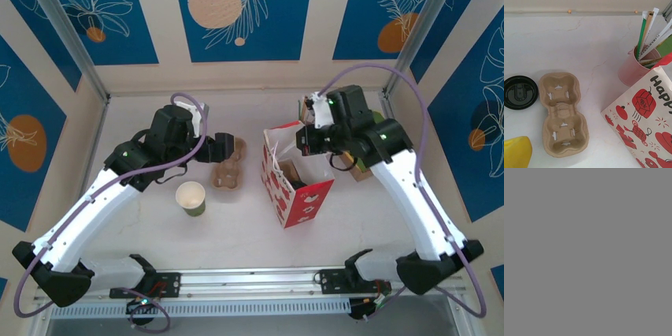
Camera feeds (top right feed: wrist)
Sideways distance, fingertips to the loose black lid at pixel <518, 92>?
left 22.2 cm
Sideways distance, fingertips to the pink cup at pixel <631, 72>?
right 8.6 cm
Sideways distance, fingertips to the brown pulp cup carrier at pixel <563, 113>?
left 9.6 cm
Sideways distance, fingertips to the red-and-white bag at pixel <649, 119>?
right 8.5 cm
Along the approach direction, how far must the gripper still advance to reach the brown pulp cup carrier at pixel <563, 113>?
about 22.8 cm
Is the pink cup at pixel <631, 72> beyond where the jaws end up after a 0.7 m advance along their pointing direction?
no
